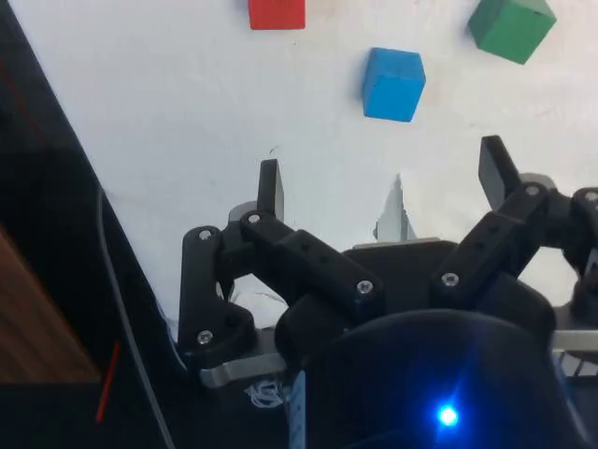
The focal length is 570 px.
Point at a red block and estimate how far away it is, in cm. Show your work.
Pixel: (276, 14)
Opposite edges: (249, 14), (305, 14)
Span in the image = 305 − 249 = 56 px
Physical span ≈ 4.9 cm
Distance from the camera = focal length × physical span / span in the image = 570 × 4.9 / 56 = 49.9 cm
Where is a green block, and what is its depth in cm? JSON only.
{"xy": [512, 29], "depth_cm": 50.0}
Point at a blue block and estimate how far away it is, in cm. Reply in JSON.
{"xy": [392, 83], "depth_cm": 54.1}
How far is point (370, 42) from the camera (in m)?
0.57
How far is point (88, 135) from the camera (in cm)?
65.9
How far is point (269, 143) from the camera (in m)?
0.66
